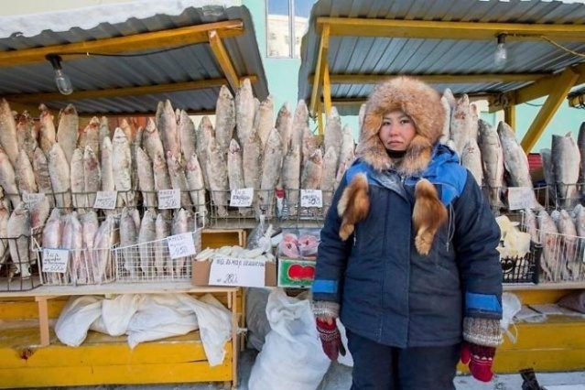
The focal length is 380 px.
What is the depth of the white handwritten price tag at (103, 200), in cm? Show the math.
Edge pixels: (94, 200), (116, 200)
Real size ≈ 16.1 cm
Size in the image = 116 − 94 = 22 px
Distance from the camera = focal length × real size ÷ size in the image = 380 × 16.1 ÷ 22 = 278.1 cm
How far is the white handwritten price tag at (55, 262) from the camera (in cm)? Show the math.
Edge pixels: (42, 260), (68, 260)
Real size ≈ 17.7 cm
Size in the image = 68 − 42 = 26 px
Distance from the camera = focal length × real size ÷ size in the image = 380 × 17.7 ÷ 26 = 258.7 cm
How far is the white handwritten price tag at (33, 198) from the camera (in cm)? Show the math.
Edge pixels: (22, 197), (45, 197)
Real size ≈ 17.0 cm
Size in the image = 45 − 22 = 23 px
Distance from the camera = focal length × real size ÷ size in the image = 380 × 17.0 ÷ 23 = 280.9 cm
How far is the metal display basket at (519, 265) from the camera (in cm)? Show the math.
Edge pixels: (531, 241), (531, 283)
Real size ≈ 28.5 cm
Size in the image = 283 − 241 = 42 px
Distance from the camera = focal length × real size ÷ size in the image = 380 × 28.5 ÷ 42 = 257.9 cm
